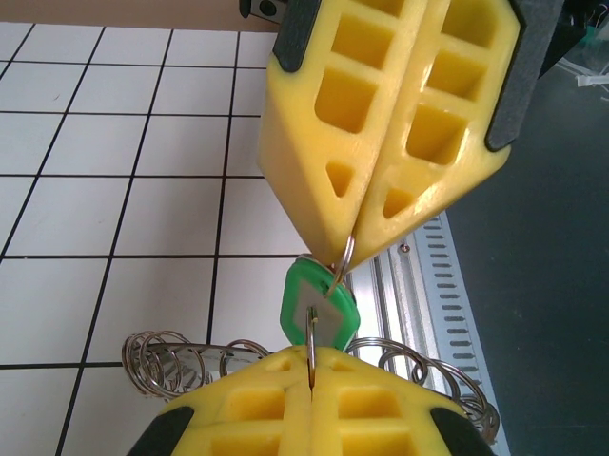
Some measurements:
| depth at the surface at (x=78, y=306) | 329 millimetres. |
| which nearer the surface at (x=234, y=105) vs the surface at (x=546, y=22) | The surface at (x=546, y=22). |
| larger camera distance the surface at (x=451, y=155) or the surface at (x=27, y=195) | The surface at (x=27, y=195). |
| camera-to-surface at (x=550, y=84) distance | 541 millimetres. |
| distance from camera to the surface at (x=565, y=104) | 518 millimetres. |
| d(the surface at (x=550, y=84), the surface at (x=234, y=105)) | 454 millimetres. |
